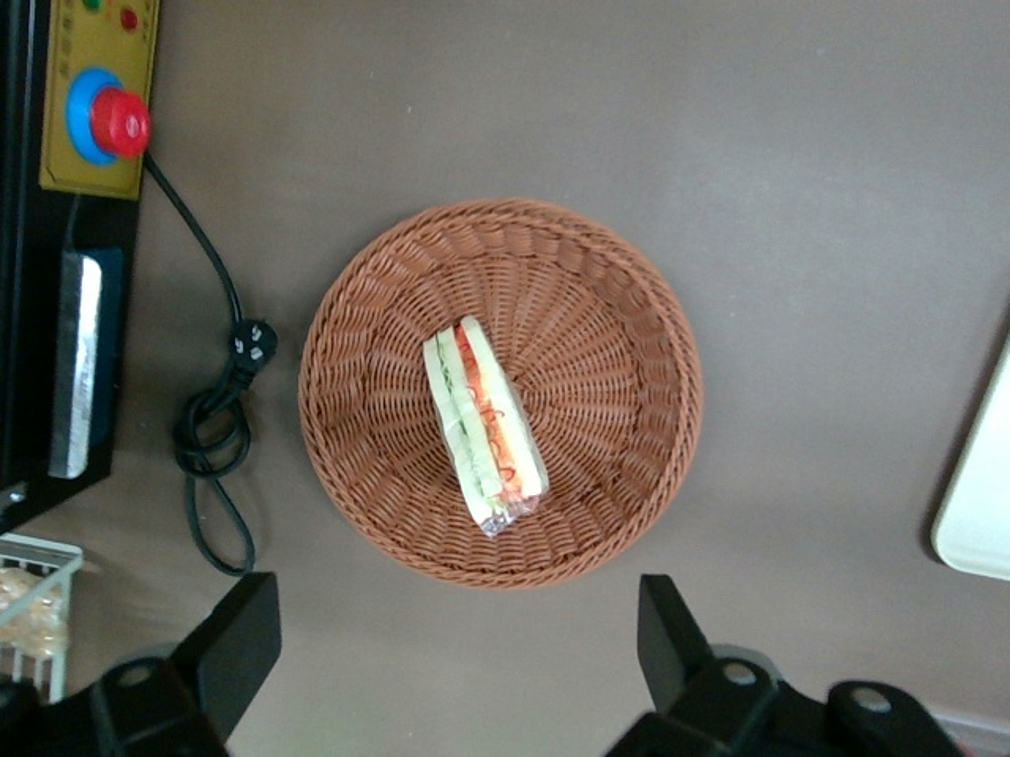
Operator: Does the basket near 616,314 fit in 20 inches of space side to side? Write 1 for yes and 0 for no.
Robot: 1
Operator: What is the depth value of the tray near 982,489? Measure in inches.
Robot: 20.0 inches
